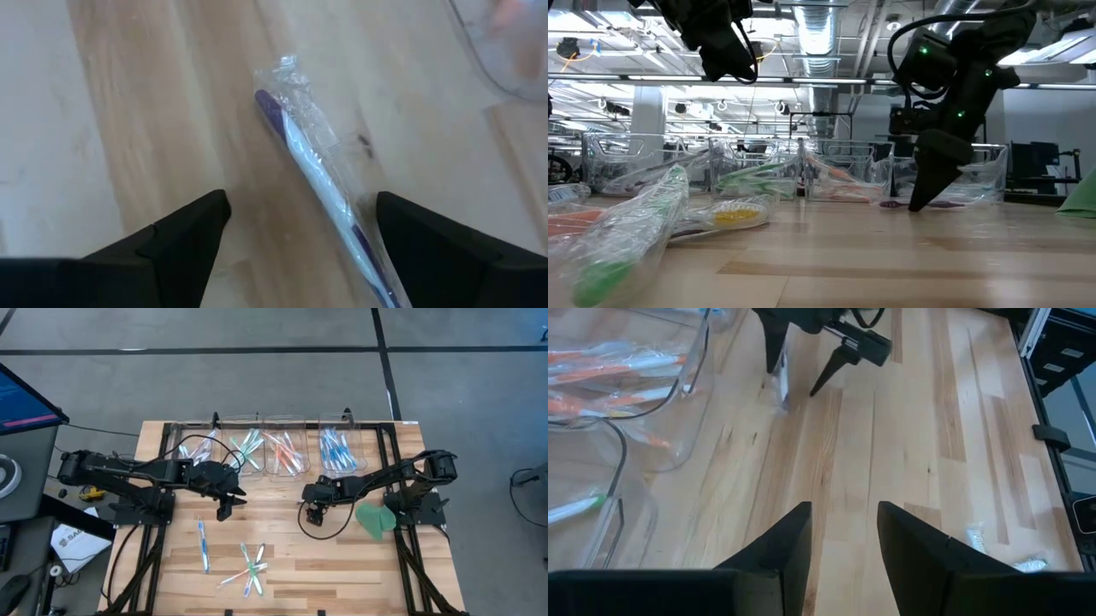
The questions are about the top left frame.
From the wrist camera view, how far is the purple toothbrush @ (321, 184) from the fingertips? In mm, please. 17 mm
